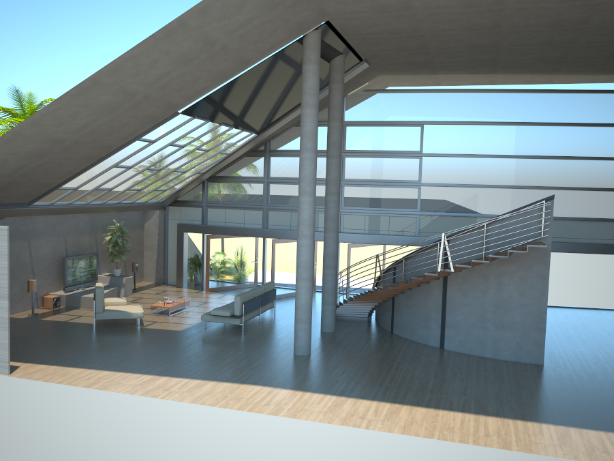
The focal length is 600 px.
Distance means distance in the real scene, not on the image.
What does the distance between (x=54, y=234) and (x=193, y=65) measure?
8.58m

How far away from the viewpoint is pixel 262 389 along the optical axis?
1077 cm

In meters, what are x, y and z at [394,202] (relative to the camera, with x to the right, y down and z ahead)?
(2.69, -0.85, 18.76)

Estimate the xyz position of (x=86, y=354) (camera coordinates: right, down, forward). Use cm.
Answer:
(-462, 261, 1255)

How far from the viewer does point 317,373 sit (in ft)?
38.9

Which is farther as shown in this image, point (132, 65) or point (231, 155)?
point (231, 155)

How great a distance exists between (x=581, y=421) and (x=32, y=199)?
1280cm

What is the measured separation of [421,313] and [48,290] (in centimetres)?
1070

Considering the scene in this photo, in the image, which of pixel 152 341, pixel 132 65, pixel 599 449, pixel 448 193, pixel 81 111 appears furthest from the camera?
pixel 448 193

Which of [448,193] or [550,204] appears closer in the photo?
[550,204]

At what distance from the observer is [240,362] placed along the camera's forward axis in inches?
489

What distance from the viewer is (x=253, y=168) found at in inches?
793

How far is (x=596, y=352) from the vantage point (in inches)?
561

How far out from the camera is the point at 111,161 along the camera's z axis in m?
14.6

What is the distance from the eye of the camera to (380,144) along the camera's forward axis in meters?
18.7

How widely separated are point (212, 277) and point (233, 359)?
8.36 metres

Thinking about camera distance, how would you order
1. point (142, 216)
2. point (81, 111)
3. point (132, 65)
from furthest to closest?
point (142, 216) > point (81, 111) > point (132, 65)

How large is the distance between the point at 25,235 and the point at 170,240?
6.05m

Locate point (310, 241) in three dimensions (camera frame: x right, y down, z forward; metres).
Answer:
(0.07, 0.24, 12.99)

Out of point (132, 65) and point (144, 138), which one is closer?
point (132, 65)

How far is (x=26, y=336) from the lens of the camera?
13.9 metres

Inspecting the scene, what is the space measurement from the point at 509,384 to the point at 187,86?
28.6ft

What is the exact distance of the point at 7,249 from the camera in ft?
35.7
